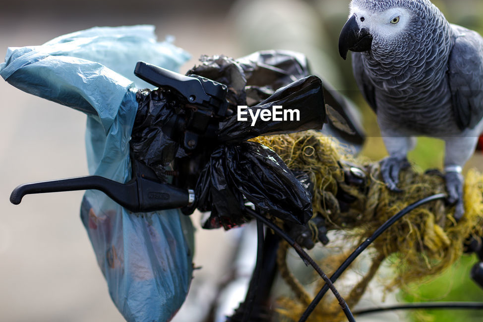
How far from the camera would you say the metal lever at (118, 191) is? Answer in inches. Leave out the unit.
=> 24.9
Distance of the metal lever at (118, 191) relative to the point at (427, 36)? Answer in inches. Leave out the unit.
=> 15.1
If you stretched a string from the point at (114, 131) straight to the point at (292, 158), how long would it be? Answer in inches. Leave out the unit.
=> 7.7
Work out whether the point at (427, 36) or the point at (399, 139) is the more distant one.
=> point at (399, 139)
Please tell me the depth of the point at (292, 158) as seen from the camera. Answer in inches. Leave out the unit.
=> 27.8
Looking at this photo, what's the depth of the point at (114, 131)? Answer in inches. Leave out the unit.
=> 25.0
